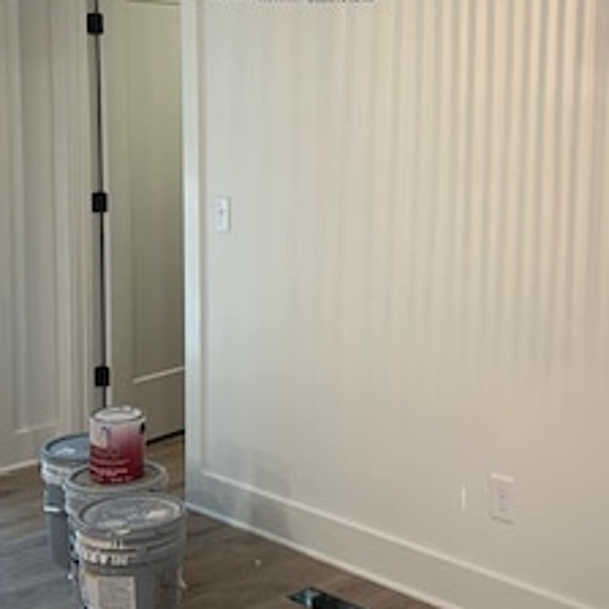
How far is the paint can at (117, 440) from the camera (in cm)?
377.3
